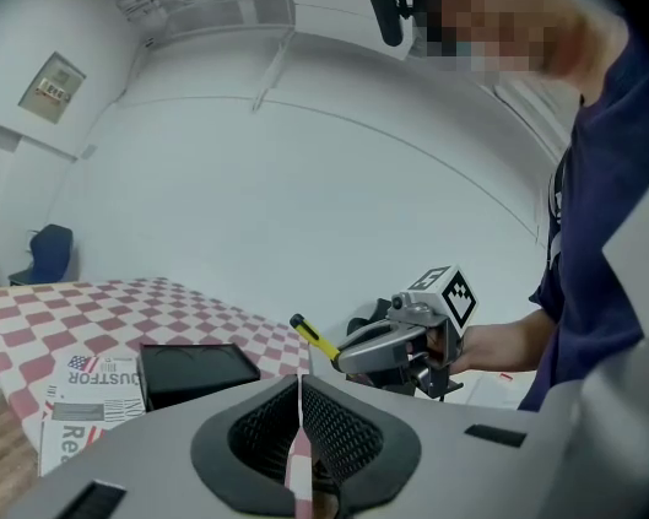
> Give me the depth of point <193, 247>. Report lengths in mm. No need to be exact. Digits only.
958
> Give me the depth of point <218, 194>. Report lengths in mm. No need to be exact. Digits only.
992
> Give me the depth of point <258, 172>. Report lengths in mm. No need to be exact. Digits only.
1028
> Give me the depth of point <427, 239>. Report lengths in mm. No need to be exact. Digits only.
1148
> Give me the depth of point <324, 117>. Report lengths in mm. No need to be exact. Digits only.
1107
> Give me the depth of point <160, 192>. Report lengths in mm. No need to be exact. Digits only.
948
